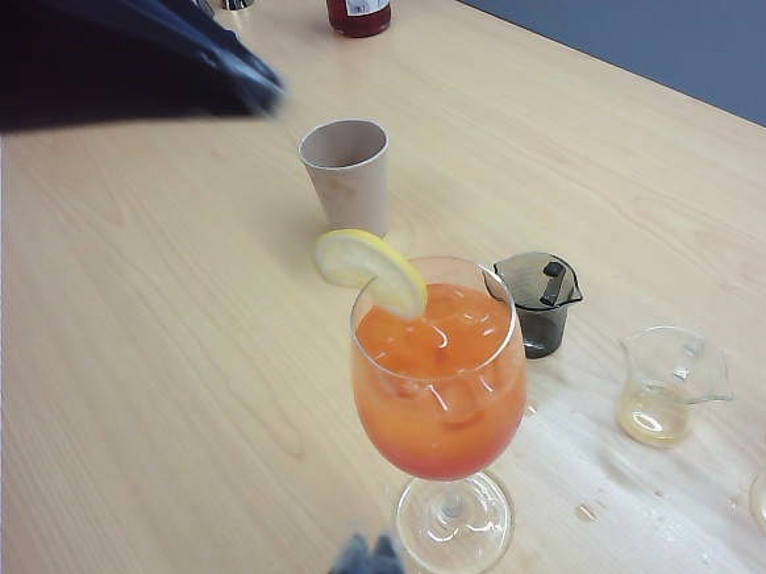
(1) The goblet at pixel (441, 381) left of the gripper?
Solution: nope
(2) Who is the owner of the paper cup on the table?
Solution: The photo does not reveal that.
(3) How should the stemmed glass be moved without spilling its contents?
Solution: It should be gripped gently but securely, kept upright, and moved slowly.
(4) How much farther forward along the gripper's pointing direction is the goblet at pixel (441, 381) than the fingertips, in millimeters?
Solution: 114 mm
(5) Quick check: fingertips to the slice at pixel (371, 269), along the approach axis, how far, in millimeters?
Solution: 147 mm
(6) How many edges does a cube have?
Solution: Twelve edges.
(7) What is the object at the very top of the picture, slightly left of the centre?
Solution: It is the lower part of a bottle or similar container holding something dark red, with a pale label.
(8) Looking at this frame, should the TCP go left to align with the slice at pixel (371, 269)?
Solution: yep
